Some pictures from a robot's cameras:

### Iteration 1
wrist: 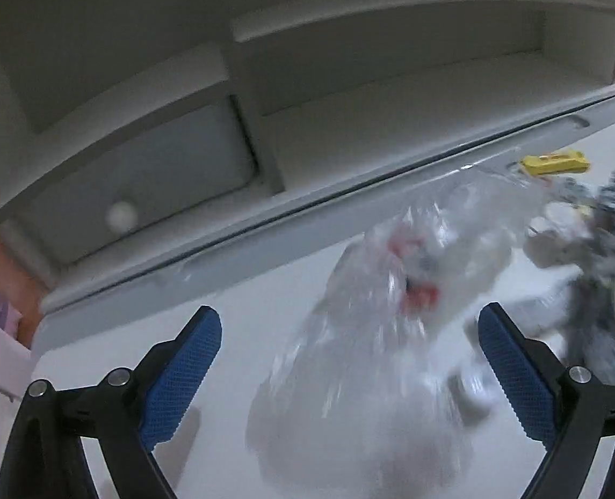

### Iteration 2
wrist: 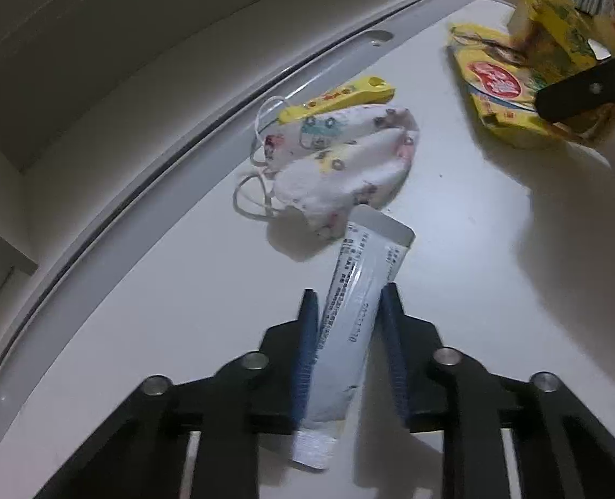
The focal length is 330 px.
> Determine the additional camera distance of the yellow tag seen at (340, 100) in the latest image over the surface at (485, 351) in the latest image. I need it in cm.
6.9 centimetres.
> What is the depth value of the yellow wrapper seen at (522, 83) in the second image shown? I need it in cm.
16.4 centimetres.
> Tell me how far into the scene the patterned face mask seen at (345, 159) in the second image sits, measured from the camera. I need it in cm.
15.2 centimetres.
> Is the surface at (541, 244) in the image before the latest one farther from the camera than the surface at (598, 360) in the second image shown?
Yes.
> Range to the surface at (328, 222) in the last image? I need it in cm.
15.1 centimetres.
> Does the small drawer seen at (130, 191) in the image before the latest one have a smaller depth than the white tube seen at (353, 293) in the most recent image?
No.
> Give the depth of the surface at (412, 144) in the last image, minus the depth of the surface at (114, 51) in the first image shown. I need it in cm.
-8.2 centimetres.
